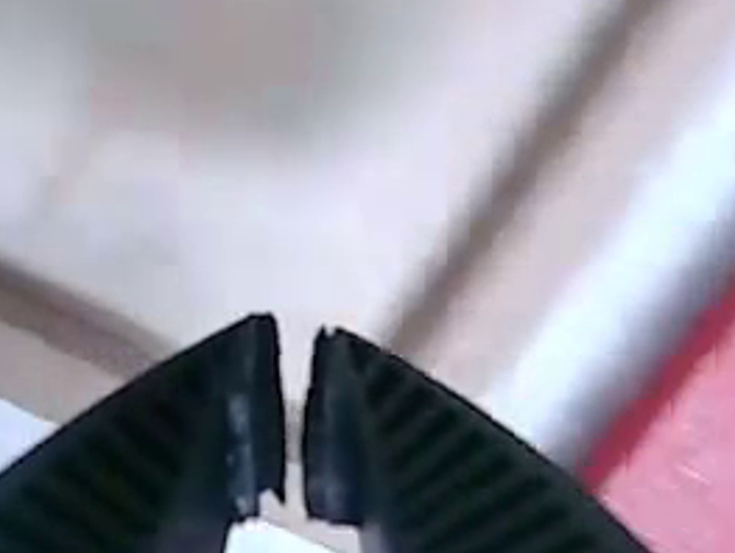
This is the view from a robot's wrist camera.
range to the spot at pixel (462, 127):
5.5 in
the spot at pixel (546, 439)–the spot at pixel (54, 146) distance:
2.8 in
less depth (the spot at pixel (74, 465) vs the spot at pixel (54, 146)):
the spot at pixel (74, 465)
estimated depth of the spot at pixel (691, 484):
6.3 in
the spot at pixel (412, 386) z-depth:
4.6 in
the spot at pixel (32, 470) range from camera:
4.1 in
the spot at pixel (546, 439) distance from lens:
6.3 in
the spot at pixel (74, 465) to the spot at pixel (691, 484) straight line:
3.4 in
